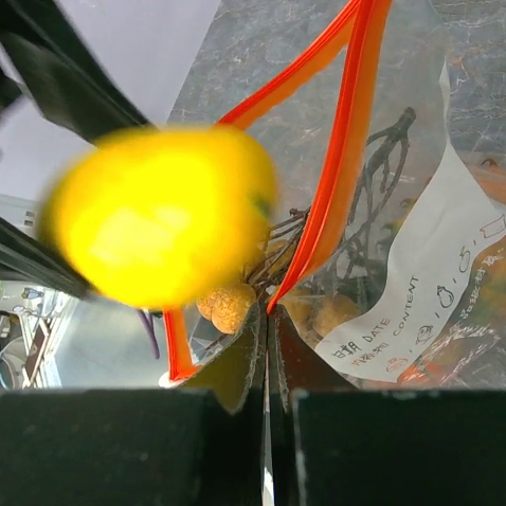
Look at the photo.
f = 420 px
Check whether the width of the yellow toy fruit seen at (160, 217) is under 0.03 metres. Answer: No
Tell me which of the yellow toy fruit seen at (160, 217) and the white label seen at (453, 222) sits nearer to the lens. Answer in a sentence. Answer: Of the yellow toy fruit seen at (160, 217) and the white label seen at (453, 222), the lower depth value goes to the yellow toy fruit.
